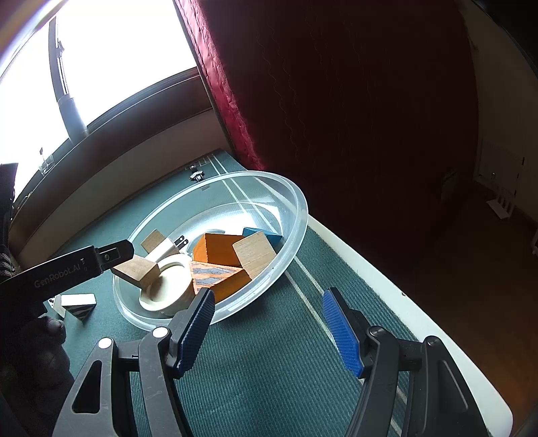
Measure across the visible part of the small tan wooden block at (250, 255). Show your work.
Actual size ≈ 3.0 cm
Opposite edges: (240, 262), (270, 244)
Size in pixels = √((270 − 240)² + (262 − 244)²) = 35 px
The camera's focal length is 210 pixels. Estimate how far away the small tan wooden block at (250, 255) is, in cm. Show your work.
Depth = focal length × actual size ÷ size in pixels = 210 × 3.0 ÷ 35 = 18.0 cm
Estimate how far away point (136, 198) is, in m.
0.467
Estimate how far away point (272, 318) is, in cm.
15.1
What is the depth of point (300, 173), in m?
0.378
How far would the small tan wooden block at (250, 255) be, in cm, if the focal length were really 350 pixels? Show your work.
Depth = focal length × actual size ÷ size in pixels = 350 × 3.0 ÷ 35 = 30.0 cm
